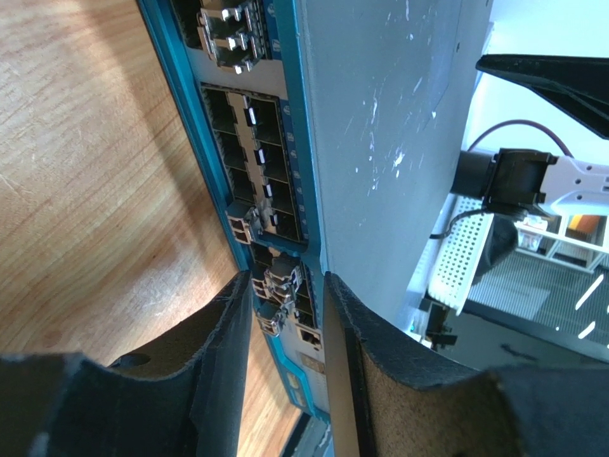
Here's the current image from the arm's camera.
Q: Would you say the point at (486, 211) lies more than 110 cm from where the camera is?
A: no
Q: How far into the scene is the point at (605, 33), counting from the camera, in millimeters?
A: 621 mm
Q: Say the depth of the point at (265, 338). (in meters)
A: 0.233 m
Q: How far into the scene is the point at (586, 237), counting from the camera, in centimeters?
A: 368.3 cm
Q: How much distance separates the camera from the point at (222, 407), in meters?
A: 0.078 m
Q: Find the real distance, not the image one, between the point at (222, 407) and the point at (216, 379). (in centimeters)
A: 1.0 cm
